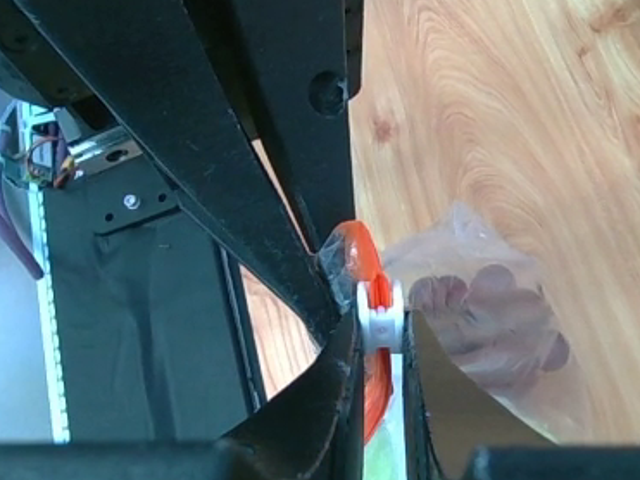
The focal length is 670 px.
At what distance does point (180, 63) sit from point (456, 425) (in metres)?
0.07

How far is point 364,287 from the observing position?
0.460 ft

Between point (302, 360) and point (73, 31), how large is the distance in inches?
12.99

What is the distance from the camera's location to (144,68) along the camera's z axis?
11.2cm

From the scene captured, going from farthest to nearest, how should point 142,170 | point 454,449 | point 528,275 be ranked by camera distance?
point 142,170 → point 528,275 → point 454,449

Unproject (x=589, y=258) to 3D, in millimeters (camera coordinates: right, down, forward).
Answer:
(159, 11, 381)

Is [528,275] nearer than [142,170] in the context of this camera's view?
Yes

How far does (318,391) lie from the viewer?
0.321ft

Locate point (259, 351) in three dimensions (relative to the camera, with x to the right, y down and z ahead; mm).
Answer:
(-37, 70, 425)

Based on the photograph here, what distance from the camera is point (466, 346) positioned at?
382 mm

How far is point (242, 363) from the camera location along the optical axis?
0.42 m

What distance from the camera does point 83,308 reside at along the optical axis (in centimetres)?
46.5

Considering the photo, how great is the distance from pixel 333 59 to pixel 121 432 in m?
0.36

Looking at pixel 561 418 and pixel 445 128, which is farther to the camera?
pixel 445 128

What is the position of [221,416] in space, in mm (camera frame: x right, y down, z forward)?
(-59, 108, 415)

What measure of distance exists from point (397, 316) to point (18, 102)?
1.611ft

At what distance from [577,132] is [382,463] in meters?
0.23

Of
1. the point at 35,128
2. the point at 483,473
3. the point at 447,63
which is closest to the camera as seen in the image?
the point at 483,473

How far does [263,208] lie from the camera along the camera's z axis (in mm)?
137

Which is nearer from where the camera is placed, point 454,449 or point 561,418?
point 454,449

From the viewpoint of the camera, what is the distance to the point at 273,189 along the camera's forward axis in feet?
0.45

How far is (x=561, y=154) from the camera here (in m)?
0.41

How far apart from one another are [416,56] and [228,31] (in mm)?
360
